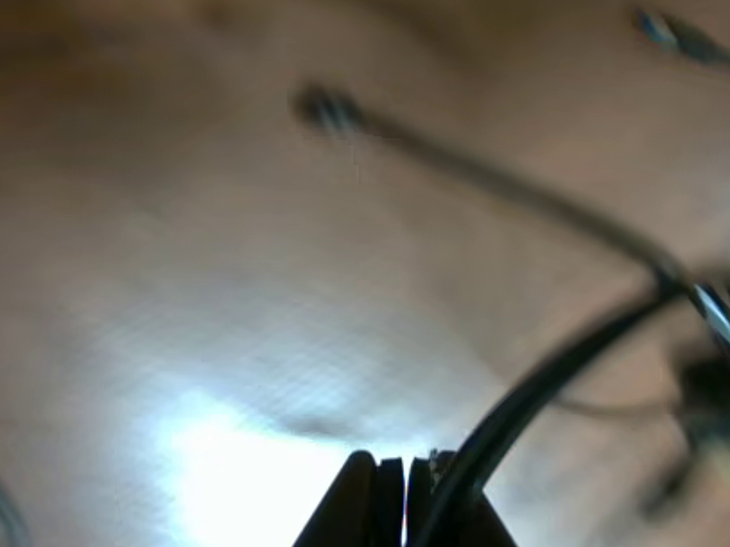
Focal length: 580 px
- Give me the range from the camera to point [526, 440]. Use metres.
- 0.251 metres
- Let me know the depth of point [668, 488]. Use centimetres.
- 28.7 centimetres
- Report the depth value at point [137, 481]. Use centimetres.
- 19.8 centimetres
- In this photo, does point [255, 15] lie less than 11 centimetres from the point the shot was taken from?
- no
